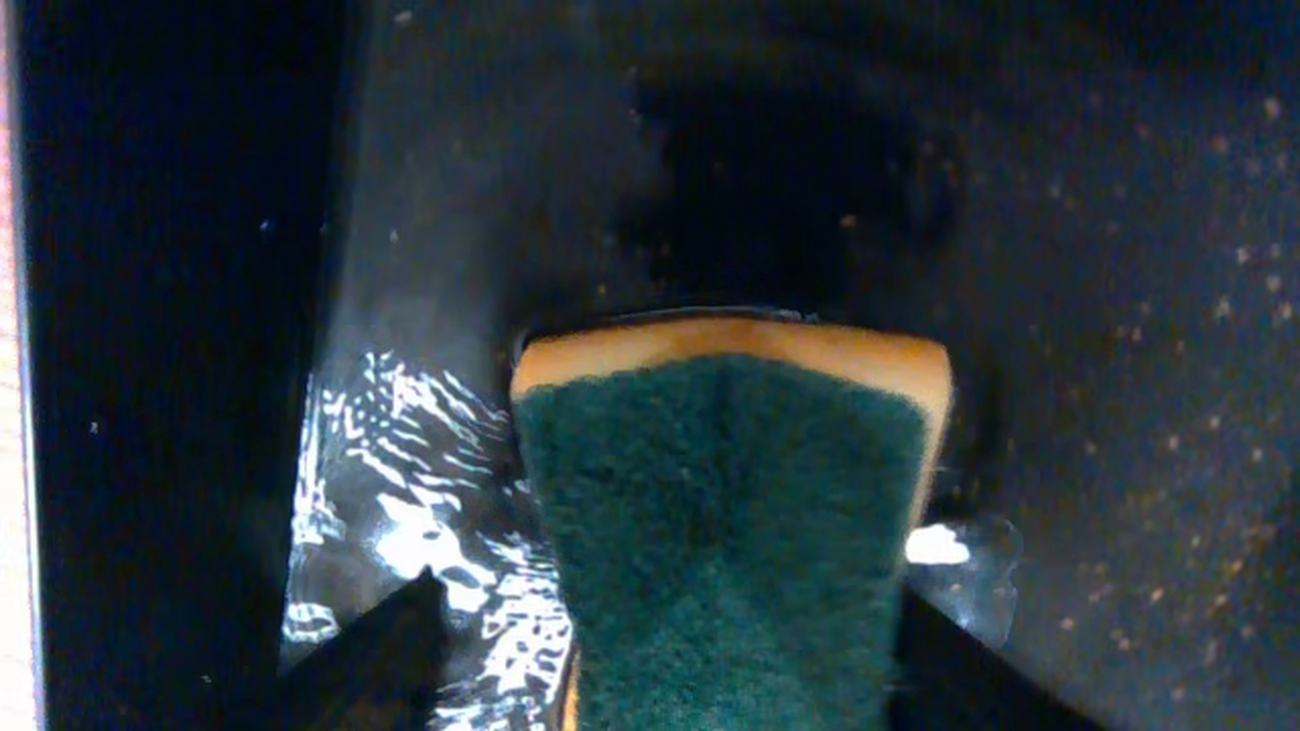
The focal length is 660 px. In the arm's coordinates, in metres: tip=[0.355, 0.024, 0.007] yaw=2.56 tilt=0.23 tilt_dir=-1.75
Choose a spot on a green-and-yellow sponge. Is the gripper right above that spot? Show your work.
Green-and-yellow sponge: pixel (732, 488)
Spot straight below the gripper: (648, 599)
Offset right in the image ≈ 0.010 m
Offset up in the image ≈ 0.025 m
Image right, in the arm's axes = (cos(yaw), sin(yaw)) = (cos(2.56), sin(2.56)) = (-0.836, 0.549)
Image up, in the arm's axes = (-sin(yaw), cos(yaw)) = (-0.549, -0.836)
Move = offset right · image right + offset up · image up = 0.010 · (-0.836, 0.549) + 0.025 · (-0.549, -0.836) = (-0.022, -0.015) m
Target = tip + move = (0.355, 0.024) + (-0.022, -0.015) = (0.333, 0.009) m
Length of the move = √((-0.022)² + (-0.015)²) = 0.027 m
Lined up (within 0.02 m)? 0.027 ≥ 0.02, so no
